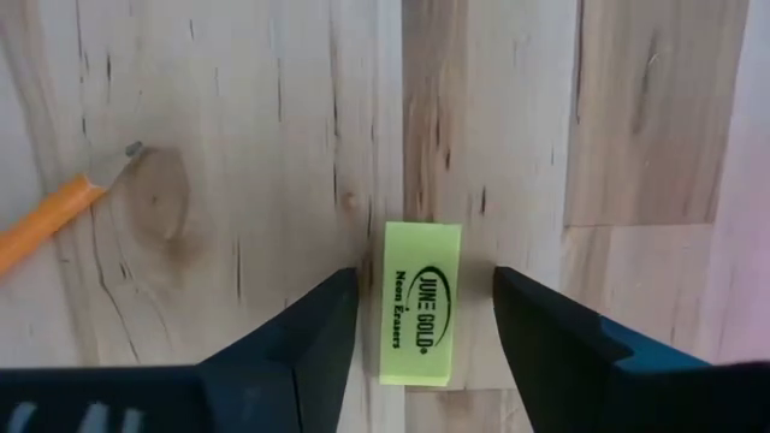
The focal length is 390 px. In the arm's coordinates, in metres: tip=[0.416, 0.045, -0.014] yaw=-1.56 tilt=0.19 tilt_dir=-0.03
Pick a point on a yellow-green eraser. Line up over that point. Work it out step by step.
Yellow-green eraser: at (420, 304)
Spot straight below the gripper: (428, 284)
Gap right in the picture ≈ -0.003 m
Gap up in the picture ≈ -0.001 m
Picture right, in the arm's axes = (cos(yaw), sin(yaw)) = (cos(-1.56), sin(-1.56)) = (0.011, -1.000)
Picture up, in the arm's axes = (-sin(yaw), cos(yaw)) = (1.000, 0.011)
Move = gap right × picture right + gap up × picture up = -0.003 × (0.011, -1.000) + (-0.001) × (1.000, 0.011) = (-0.001, 0.003) m
Goal = tip + move = (0.416, 0.045) + (-0.001, 0.003) = (0.415, 0.048) m
Length of the move = √((-0.001)² + 0.003²) = 0.003 m
Lined up to begin with (within 0.02 m)? 0.003 < 0.02, so yes
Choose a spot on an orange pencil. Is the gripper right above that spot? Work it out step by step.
Orange pencil: at (53, 217)
Spot straight below the gripper: (428, 284)
Gap right in the picture ≈ -0.092 m
Gap up in the picture ≈ 0.021 m
Picture right, in the arm's axes = (cos(yaw), sin(yaw)) = (cos(-1.56), sin(-1.56)) = (0.011, -1.000)
Picture up, in the arm's axes = (-sin(yaw), cos(yaw)) = (1.000, 0.011)
Move = gap right × picture right + gap up × picture up = -0.092 × (0.011, -1.000) + 0.021 × (1.000, 0.011) = (0.020, 0.092) m
Goal = tip + move = (0.416, 0.045) + (0.020, 0.092) = (0.436, 0.137) m
Length of the move = √(0.020² + 0.092²) = 0.094 m
Lined up (within 0.02 m)? 0.094 ≥ 0.02, so no
